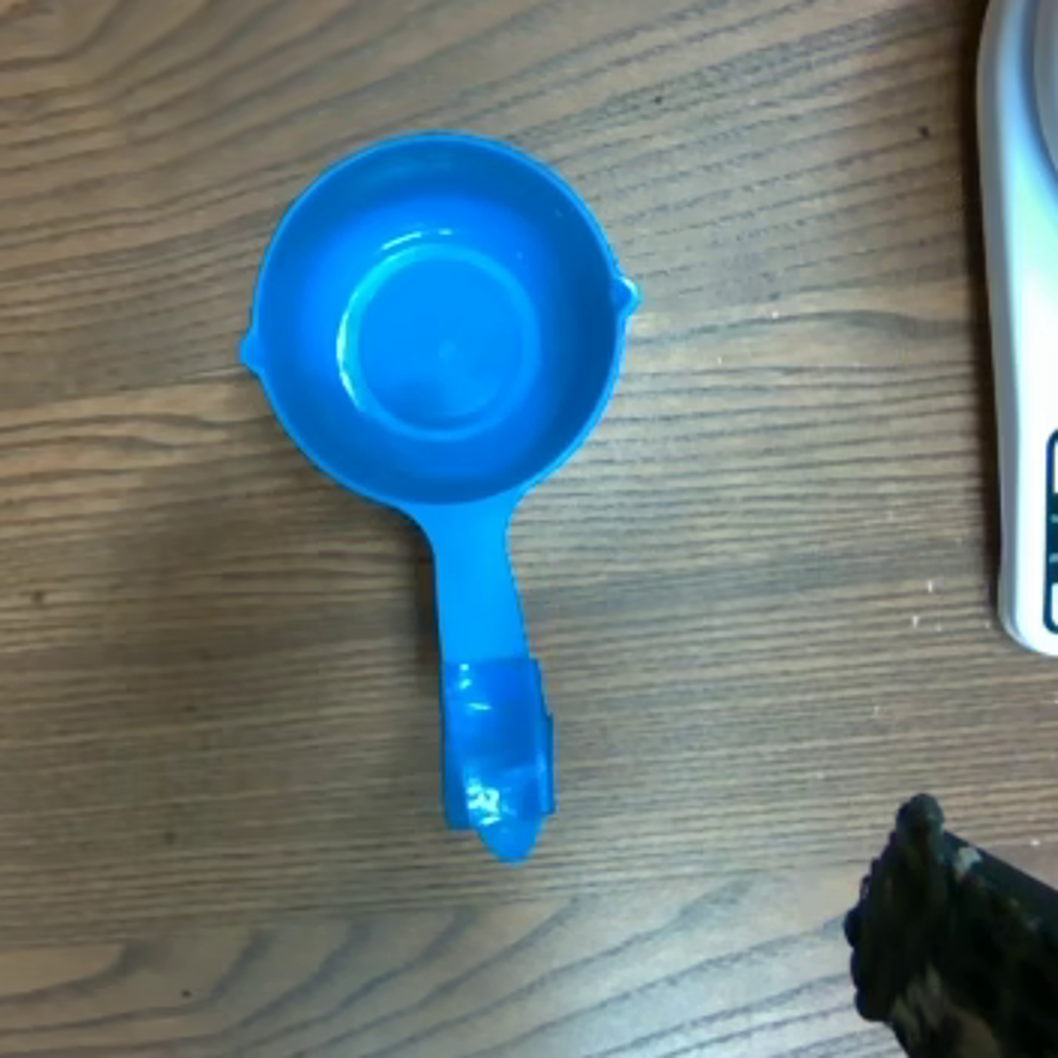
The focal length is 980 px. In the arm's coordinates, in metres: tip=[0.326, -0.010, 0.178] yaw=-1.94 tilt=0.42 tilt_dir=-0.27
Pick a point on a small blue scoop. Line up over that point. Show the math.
Small blue scoop: pixel (446, 338)
Going straight down, the gripper lands at: (441, 642)
Gap right in the image ≈ 0.000 m
Gap up in the image ≈ 0.078 m
Image right, in the arm's axes = (cos(yaw), sin(yaw)) = (cos(-1.94), sin(-1.94)) = (-0.361, -0.933)
Image up, in the arm's axes = (-sin(yaw), cos(yaw)) = (0.933, -0.361)
Move = gap right × image right + gap up × image up = 0.000 × (-0.361, -0.933) + 0.078 × (0.933, -0.361) = (0.073, -0.028) m
Target = tip + move = (0.326, -0.010) + (0.073, -0.028) = (0.399, -0.038) m
Length of the move = √(0.073² + (-0.028)²) = 0.078 m
Lined up already (within 0.02 m)? 0.078 ≥ 0.02, so no
